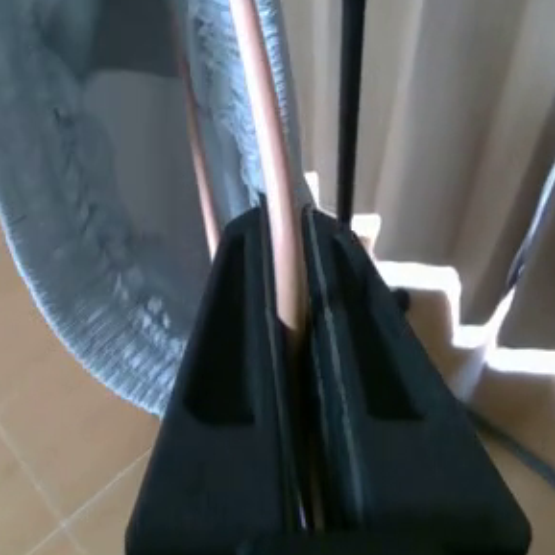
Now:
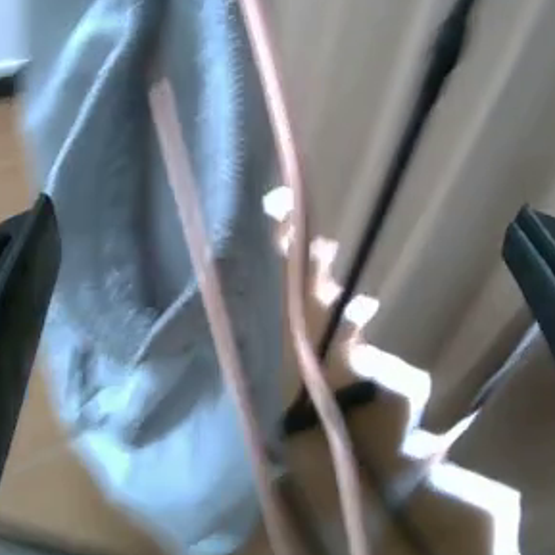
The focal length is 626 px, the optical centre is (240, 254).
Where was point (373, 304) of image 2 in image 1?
[374, 219]
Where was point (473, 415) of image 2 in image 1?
[511, 293]
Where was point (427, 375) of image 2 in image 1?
[452, 269]
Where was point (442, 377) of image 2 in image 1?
[469, 265]
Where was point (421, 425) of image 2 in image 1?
[463, 321]
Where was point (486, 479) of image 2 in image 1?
[544, 350]
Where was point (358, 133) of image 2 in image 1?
[297, 51]
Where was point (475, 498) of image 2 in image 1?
[540, 368]
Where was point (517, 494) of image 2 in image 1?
out of view
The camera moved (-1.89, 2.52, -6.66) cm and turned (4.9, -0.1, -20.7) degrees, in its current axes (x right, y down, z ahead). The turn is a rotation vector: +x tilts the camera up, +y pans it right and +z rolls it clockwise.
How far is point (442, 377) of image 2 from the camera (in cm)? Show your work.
In image 1: (469, 265)
Lens distortion: small
Without the rotation = (469, 265) rotated by (-4.9, 0.1, 20.7) degrees = (444, 399)
Shift in y = 399 - 377 = 22 px
Pixels from centre = 399 - 254 = 145 px
Depth = (focal length · move down - pixels from centre · move ahead) / shift = (626 · 2.52 - 145 · (-6.66)) / 22 = (1577.52 - (-965.7)) / 22 = 2543.22 / 22 = 115.6 cm
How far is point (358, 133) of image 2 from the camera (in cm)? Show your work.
In image 1: (297, 51)
Lens distortion: small
Without the rotation = (297, 51) rotated by (-4.9, 0.1, 20.7) degrees = (354, 140)
Shift in y = 140 - 133 = 7 px, too small to triangulate
Estimated depth ≈ 113.7 cm
